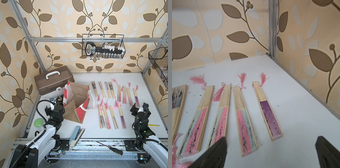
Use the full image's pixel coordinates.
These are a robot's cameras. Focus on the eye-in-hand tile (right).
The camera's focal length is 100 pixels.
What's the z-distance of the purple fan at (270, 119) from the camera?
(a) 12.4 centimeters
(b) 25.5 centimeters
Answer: (b)
